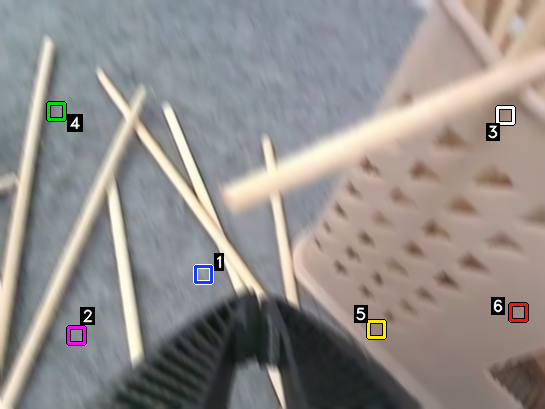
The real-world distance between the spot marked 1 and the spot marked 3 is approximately 154 mm.
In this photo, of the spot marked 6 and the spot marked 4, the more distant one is the spot marked 4.
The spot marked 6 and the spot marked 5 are 80 mm apart.
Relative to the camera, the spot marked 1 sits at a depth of 221 mm.
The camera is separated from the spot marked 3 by 107 mm.
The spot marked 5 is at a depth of 213 mm.
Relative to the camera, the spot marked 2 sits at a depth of 200 mm.
